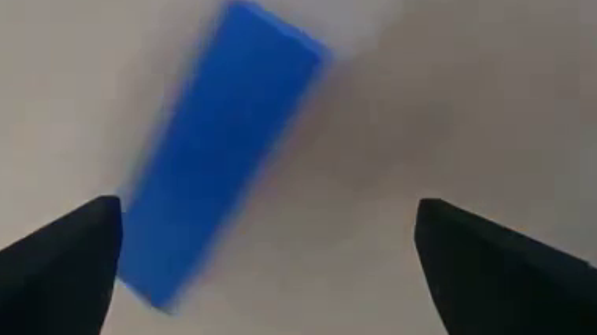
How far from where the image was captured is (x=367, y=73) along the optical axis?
122 mm

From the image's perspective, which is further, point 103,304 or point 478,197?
point 478,197

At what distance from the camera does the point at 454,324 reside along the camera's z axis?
9.8 centimetres

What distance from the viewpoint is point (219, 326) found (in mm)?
151

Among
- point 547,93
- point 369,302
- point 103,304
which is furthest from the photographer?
point 369,302

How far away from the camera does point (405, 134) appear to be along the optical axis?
4.92 inches

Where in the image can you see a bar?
(219,147)

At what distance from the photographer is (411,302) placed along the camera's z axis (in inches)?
5.45

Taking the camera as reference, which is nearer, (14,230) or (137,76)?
(137,76)

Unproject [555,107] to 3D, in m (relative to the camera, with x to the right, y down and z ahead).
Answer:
(0.055, -0.013, 0.117)

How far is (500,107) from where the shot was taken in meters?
0.12

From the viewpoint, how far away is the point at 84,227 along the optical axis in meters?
0.08

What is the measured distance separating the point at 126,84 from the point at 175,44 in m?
0.02

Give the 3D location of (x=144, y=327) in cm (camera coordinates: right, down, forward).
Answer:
(-4.8, 5.0, 15.6)

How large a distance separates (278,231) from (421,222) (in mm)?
44

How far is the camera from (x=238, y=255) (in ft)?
0.47

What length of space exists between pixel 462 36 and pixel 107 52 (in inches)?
3.55
